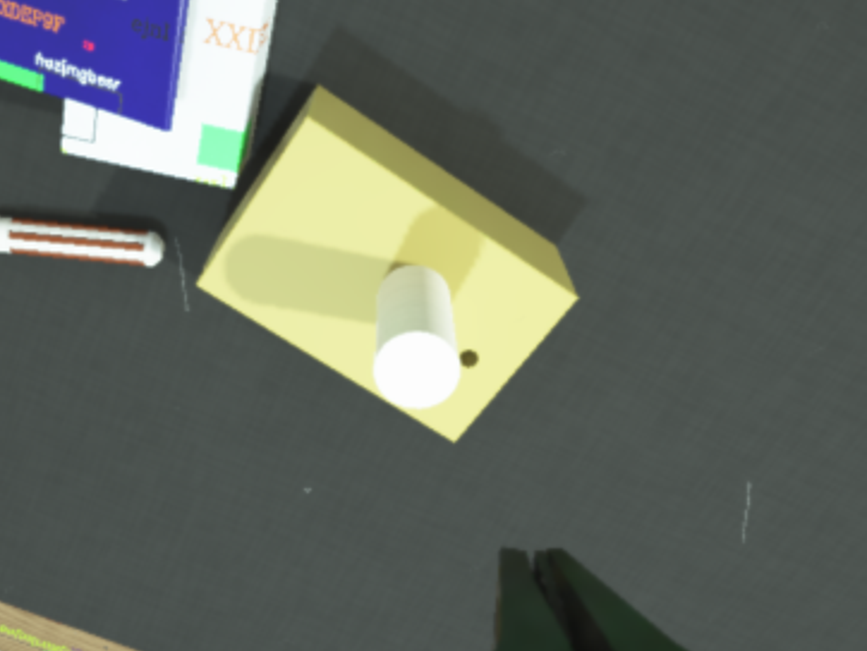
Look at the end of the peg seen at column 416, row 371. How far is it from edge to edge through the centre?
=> About 0.9 in
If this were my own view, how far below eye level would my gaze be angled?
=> About 65°
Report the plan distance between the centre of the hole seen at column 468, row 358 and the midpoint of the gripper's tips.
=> About 2.5 in
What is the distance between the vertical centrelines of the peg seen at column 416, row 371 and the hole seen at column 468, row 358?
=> About 1.2 in
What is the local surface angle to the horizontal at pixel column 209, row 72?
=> About 0°
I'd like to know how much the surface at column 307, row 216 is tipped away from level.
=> About 0°
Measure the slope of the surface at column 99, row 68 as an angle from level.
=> About 20°
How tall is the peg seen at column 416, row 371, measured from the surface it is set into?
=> About 2.0 in
